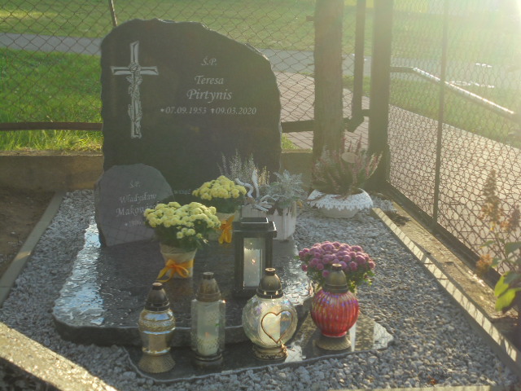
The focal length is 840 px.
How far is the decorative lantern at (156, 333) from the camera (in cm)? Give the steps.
Opposite edges: (156, 281), (156, 373)
Real span: about 28.8 cm
Apparent span = 373 - 281 = 92 px
Distance = focal length * real span / apparent span = 840 * 28.8 / 92 = 263.0 cm
